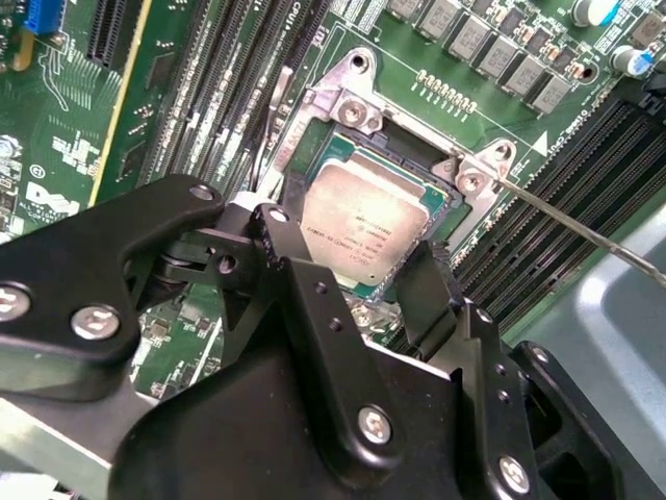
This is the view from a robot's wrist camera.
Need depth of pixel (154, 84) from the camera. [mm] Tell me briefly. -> Approximately 114 millimetres.
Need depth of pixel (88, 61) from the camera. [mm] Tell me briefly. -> Approximately 127 millimetres.
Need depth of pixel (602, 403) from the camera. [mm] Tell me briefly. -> Approximately 137 millimetres.
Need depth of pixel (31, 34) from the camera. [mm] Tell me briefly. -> Approximately 117 millimetres.
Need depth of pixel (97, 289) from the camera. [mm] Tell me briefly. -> Approximately 65 millimetres.
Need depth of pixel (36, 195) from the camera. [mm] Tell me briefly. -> Approximately 152 millimetres.
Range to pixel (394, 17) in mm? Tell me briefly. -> It's about 118 millimetres away.
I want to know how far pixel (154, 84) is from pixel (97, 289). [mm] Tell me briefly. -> Roughly 73 millimetres in a straight line.
